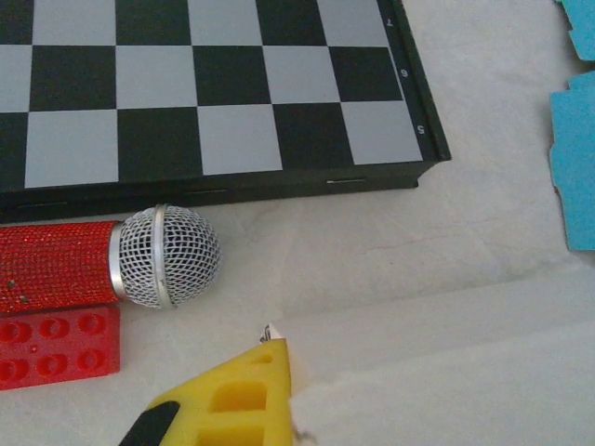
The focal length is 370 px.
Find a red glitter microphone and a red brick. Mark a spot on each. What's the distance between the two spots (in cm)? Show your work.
Red glitter microphone: at (102, 265), depth ≈ 15.6 cm
Red brick: at (56, 344), depth ≈ 16.3 cm
Gap in the image plane ≈ 4.4 cm
Depth gap = 16.3 - 15.6 = 0.7 cm
Total distance = √(gap in the image plane² + depth gap²) = √(4.4² + 0.7²) = 4.5 cm
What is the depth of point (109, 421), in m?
0.17
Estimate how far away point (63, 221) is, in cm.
19.4
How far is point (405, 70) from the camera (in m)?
0.22
